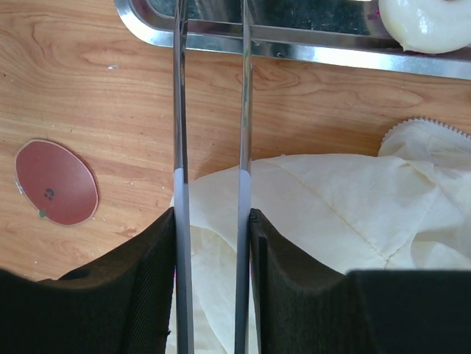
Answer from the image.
Given the cloth at (x=431, y=206) and the rectangular steel tray at (x=319, y=31), which one is closer to the end-effector's fingertips? -> The cloth
Would reaching the white donut require the gripper fingertips to move farther than 0.1 m in a straight line? Return a boolean. -> True
